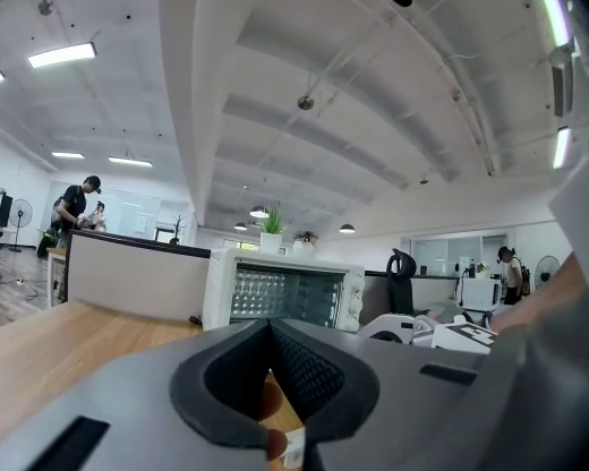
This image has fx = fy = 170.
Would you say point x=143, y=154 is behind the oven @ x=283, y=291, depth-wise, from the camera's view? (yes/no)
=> yes
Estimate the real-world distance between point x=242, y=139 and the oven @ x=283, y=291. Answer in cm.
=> 385.7 cm
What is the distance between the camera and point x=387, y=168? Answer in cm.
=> 425.9 cm
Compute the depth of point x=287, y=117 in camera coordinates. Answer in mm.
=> 2925 mm
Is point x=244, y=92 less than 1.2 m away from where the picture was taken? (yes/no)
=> no
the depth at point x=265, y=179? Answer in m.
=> 4.853 m
